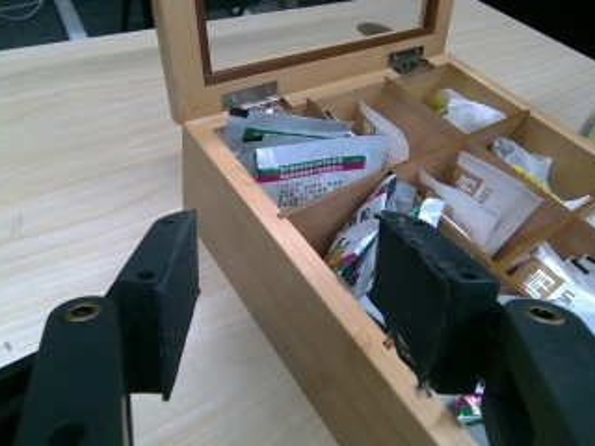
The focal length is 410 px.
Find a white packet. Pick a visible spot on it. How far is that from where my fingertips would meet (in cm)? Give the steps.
Where the fingertips would meet: pixel (288, 249), depth ≈ 11.4 cm
White packet: pixel (504, 197), depth ≈ 22.3 cm
Forward = object depth - fingertip depth = 22.3 - 11.4 = 10.9 cm
Right of the fingertips ≈ 13.0 cm
Down from the fingertips ≈ -2.2 cm
Distance = √(forward² + right² + down²) = √(10.9² + 13.0² + (-2.2)²) = 17.1 cm
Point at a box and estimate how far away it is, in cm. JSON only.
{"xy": [387, 67], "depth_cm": 28.5}
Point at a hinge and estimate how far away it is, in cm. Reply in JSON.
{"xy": [255, 97], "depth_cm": 23.7}
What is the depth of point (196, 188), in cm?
23.5
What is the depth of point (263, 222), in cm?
18.0
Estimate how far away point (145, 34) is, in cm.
42.6
